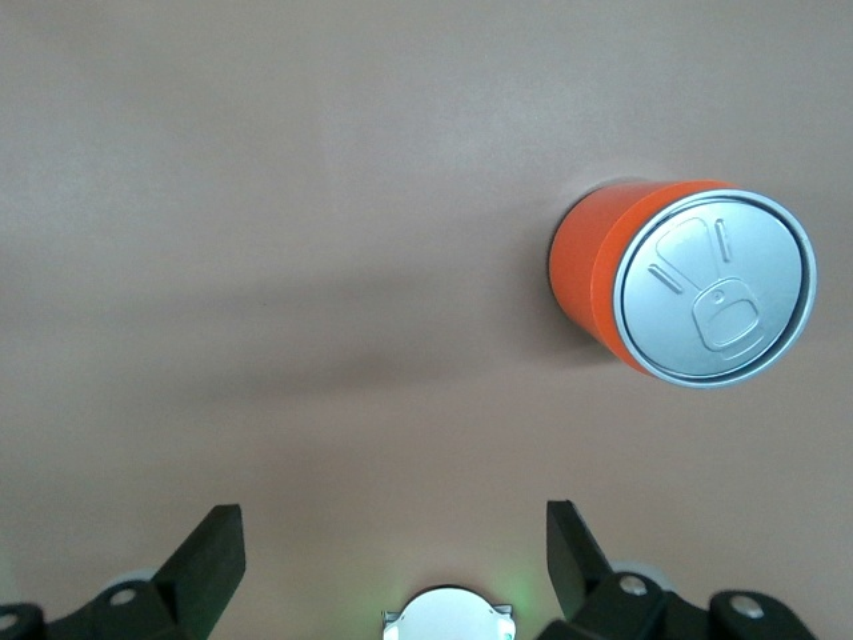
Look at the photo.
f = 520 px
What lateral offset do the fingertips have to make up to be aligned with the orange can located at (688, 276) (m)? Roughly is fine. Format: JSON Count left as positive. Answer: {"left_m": -0.22}
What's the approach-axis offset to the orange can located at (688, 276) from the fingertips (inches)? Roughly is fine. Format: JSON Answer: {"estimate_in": 10}
